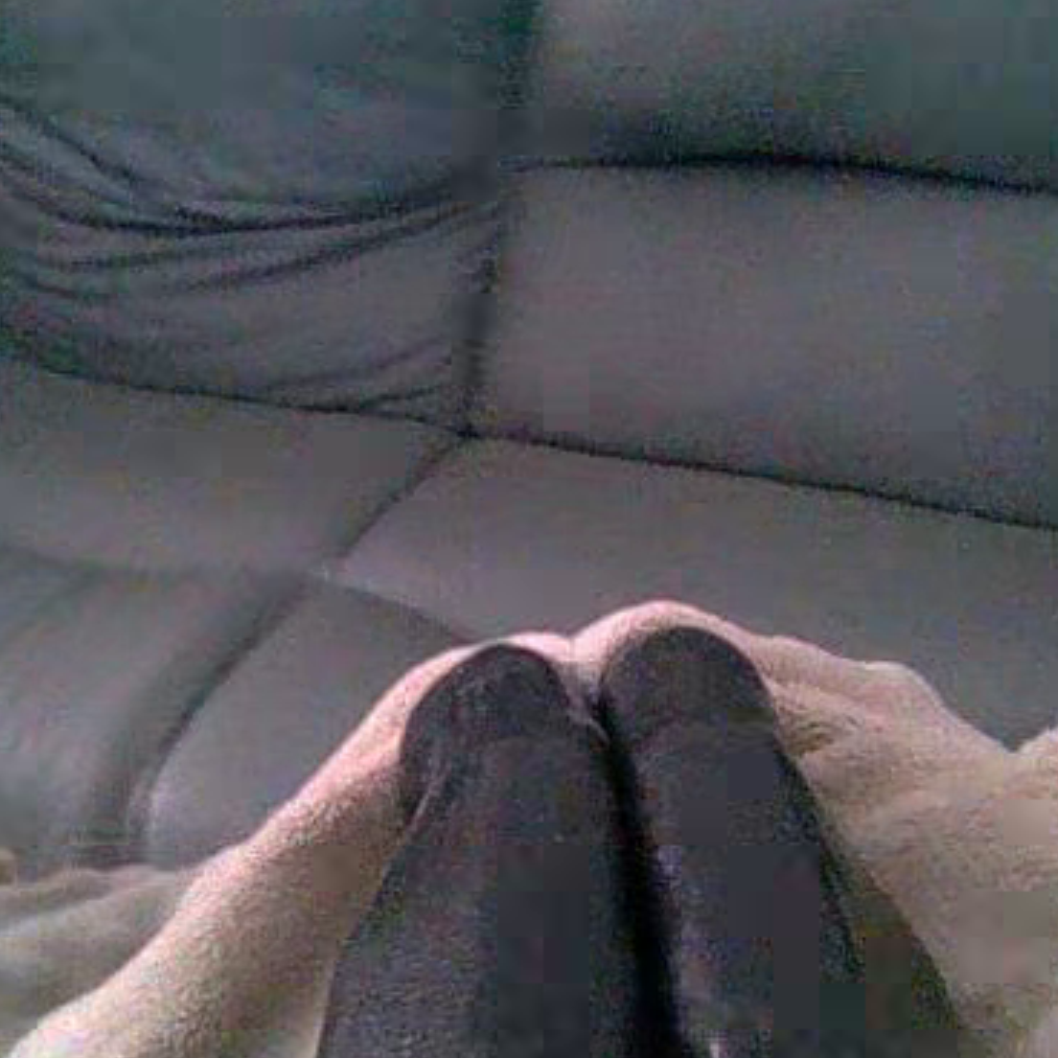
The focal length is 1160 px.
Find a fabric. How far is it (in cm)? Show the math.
Pixel: (800, 326)
Opposite edges: (802, 478), (847, 174)
Size in pixels = √((847 - 802)² + (478 - 174)²) = 307 px
Real size ≈ 24.8 cm
Depth = focal length · real size / size in pixels = 1160 · 24.8 / 307 = 93.7 cm
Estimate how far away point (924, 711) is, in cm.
11.1
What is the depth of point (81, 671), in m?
0.686
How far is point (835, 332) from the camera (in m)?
0.915
